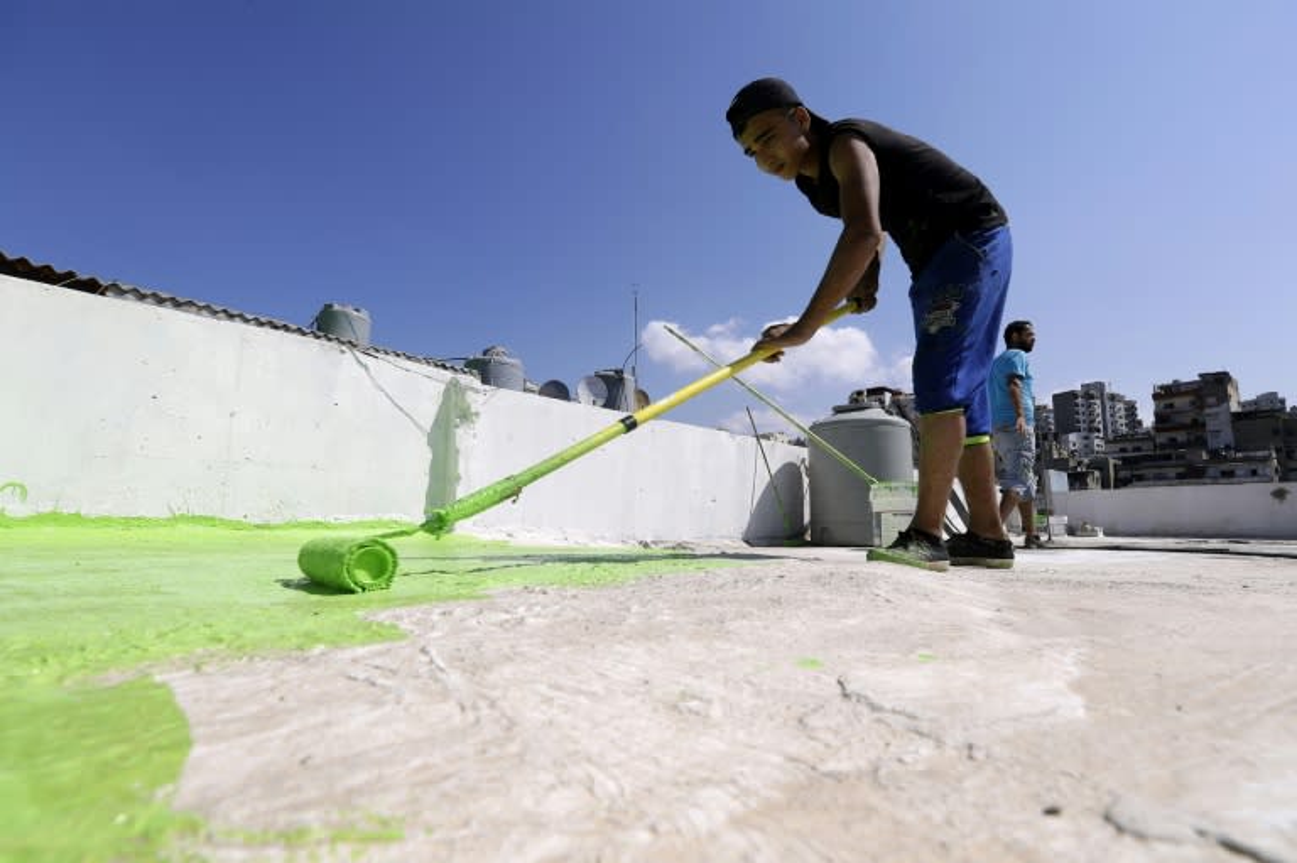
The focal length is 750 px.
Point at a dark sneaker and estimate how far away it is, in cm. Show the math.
Pixel: (914, 551)
Edge pixels: (870, 549), (949, 556)
Apparent size = √((949 - 870)² + (556 - 549)²) = 79 px
Real size ≈ 27.3 cm
Distance = focal length · real size / apparent size = 750 · 27.3 / 79 = 259.2 cm
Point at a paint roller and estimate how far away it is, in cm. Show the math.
Pixel: (384, 558)
Edge pixels: (313, 578), (855, 309)
Apparent size = √((855 - 313)² + (578 - 309)²) = 605 px
Real size ≈ 155.3 cm
Distance = focal length · real size / apparent size = 750 · 155.3 / 605 = 192.5 cm
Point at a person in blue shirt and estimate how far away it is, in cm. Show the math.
Pixel: (1015, 428)
Edge pixels: (1012, 323), (1027, 548)
Apparent size = √((1027 - 1012)² + (548 - 323)²) = 225 px
Real size ≈ 147.6 cm
Distance = focal length · real size / apparent size = 750 · 147.6 / 225 = 492.0 cm
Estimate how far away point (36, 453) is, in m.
3.197
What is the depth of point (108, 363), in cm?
342.8
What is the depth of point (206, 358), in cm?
373.5
